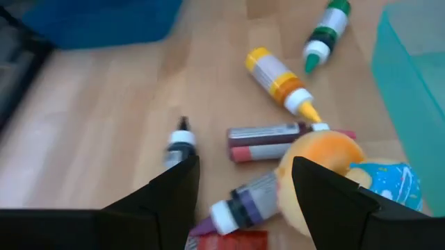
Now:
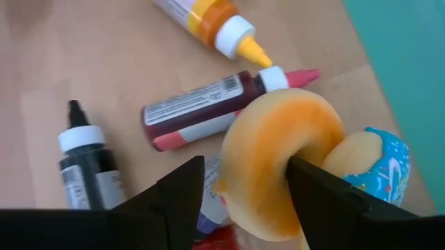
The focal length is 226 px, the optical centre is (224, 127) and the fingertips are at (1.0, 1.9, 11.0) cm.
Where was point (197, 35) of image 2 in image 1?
[274, 95]
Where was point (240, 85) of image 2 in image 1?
[297, 127]
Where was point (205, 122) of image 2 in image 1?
[269, 146]
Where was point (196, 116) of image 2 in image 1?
[264, 140]
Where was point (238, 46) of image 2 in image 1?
[299, 106]
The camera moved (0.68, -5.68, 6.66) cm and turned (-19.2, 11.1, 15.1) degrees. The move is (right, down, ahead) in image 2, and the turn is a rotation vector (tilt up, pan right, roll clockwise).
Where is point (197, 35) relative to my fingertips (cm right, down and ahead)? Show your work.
Match in image 1: (274, 95)
Lens distortion: small
With the camera's turn undone = (274, 95) rotated by (19.2, -11.1, -15.1) degrees = (211, 5)
Parallax in y = 5 - 35 = -30 px
Pixels from centre = 5 - 127 = -122 px
Depth = (focal length * move down - pixels from centre * move ahead) / parallax = (226 * (-5.68) - (-122) * 6.66) / (-30) = (-1283.68 - (-812.52)) / (-30) = -471.16 / (-30) = 15.7 cm
Right of the camera = (x - centre x) * depth / focal length = (197 - 224) * 15.7 / 226 = -1.9 cm
Down from the camera = (y - centre y) * depth / focal length = (35 - 127) * 15.7 / 226 = -6.4 cm
From the fingertips = (right, down, depth) - fingertips = (-1.9, -6.4, 15.7) - (1.0, 1.9, 11.0) = (-2.9, -8.3, 4.7) cm
Between the fingers? no
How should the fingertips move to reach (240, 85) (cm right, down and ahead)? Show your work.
Match in image 1: (297, 127)
Lens distortion: small
With the camera's turn undone = (297, 127) rotated by (19.2, -11.1, -15.1) degrees = (242, 36)
Parallax in y = 36 - 85 = -49 px
Pixels from centre = 36 - 127 = -91 px
Depth = (focal length * move down - pixels from centre * move ahead) / parallax = (226 * (-5.68) - (-91) * 6.66) / (-49) = (-1283.68 - (-606.06)) / (-49) = -677.62 / (-49) = 13.8 cm
Right of the camera = (x - centre x) * depth / focal length = (240 - 224) * 13.8 / 226 = 1.0 cm
Down from the camera = (y - centre y) * depth / focal length = (85 - 127) * 13.8 / 226 = -2.6 cm
From the fingertips = (right, down, depth) - fingertips = (1.0, -2.6, 13.8) - (1.0, 1.9, 11.0) = (0.0, -4.5, 2.8) cm
Between the fingers? no
